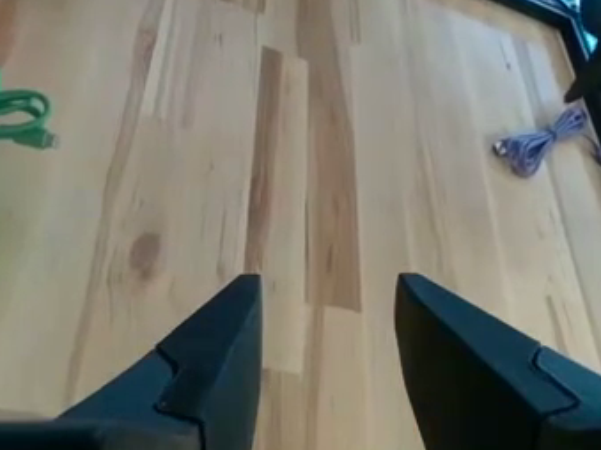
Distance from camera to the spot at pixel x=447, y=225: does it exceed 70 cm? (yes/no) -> no
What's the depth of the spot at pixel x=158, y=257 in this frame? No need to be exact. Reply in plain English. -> Looking through the camera, the spot at pixel x=158, y=257 is about 36 cm away.
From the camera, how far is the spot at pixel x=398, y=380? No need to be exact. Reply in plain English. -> Judging by eye, the spot at pixel x=398, y=380 is 39 cm from the camera.
